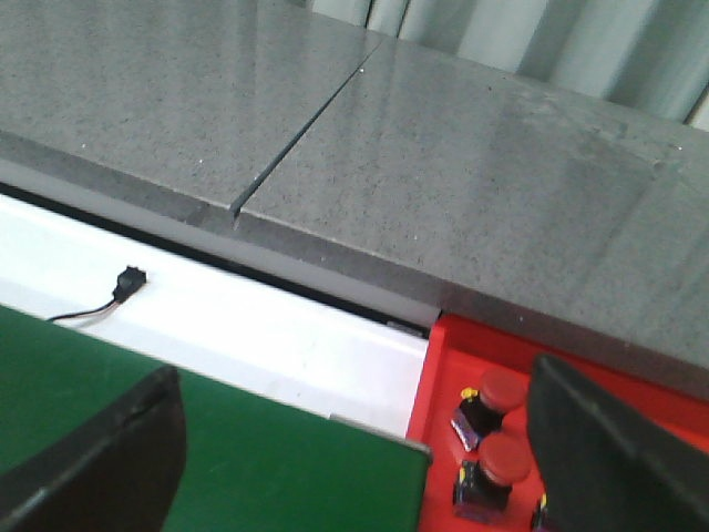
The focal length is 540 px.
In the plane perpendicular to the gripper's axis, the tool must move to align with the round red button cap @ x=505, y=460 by 10.6 cm right and 20.5 cm down.
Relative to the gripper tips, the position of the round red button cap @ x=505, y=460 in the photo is lower.
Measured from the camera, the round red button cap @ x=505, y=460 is 39.2 cm away.
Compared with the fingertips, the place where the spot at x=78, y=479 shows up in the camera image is lower.
